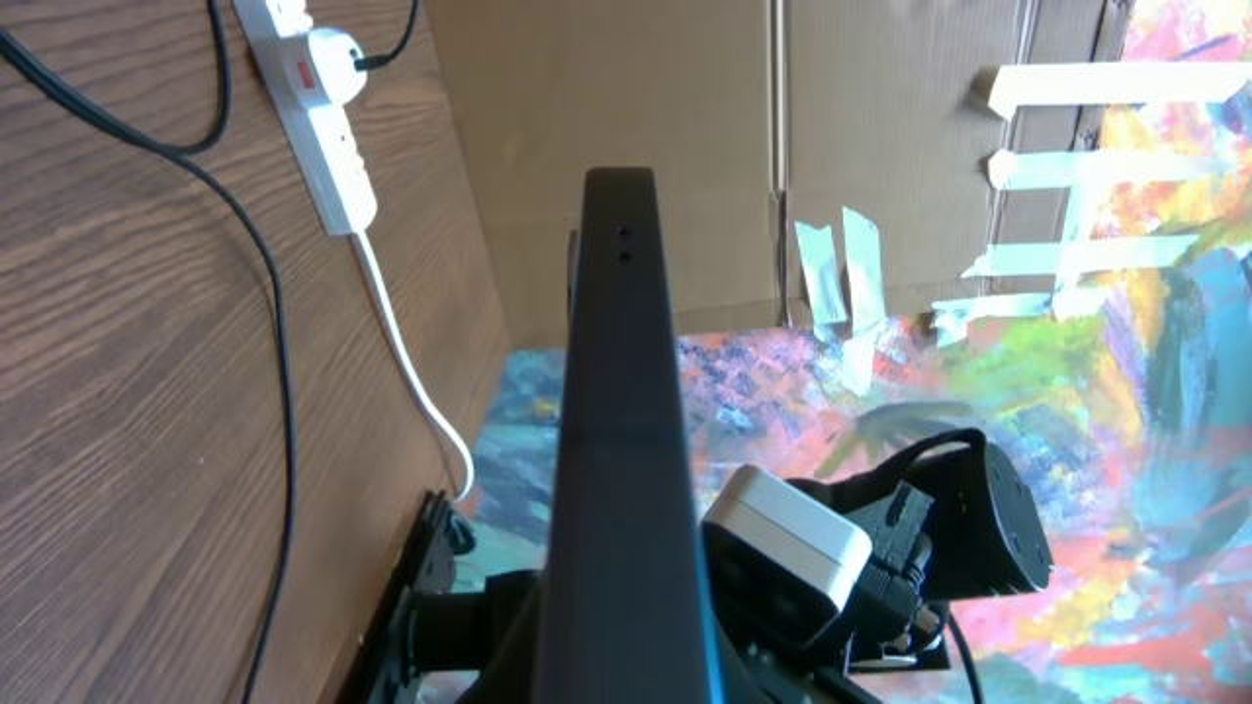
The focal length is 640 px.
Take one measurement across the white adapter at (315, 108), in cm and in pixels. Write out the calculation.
Actual size ≈ 6.2 cm
Endpoints: (283, 122), (359, 91)
Size in the image = √((359 − 283)² + (122 − 91)²) = 82 px
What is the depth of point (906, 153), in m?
0.87
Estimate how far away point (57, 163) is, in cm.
30.0
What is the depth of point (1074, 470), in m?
1.14
